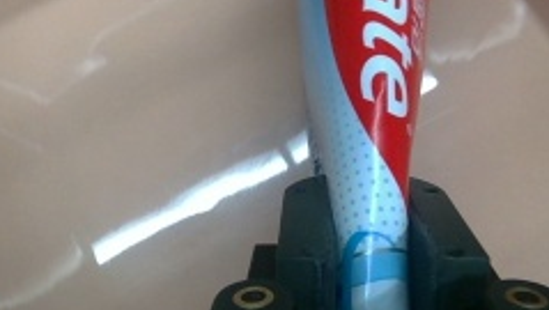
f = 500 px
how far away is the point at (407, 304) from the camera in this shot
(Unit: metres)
0.082 metres
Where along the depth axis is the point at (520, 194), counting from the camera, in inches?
6.8 inches
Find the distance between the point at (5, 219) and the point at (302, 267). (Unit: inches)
6.4 inches
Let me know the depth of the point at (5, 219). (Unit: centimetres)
19.9 centimetres
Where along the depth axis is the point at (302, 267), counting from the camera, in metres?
0.077 metres
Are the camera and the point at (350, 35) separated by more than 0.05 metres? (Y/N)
Y
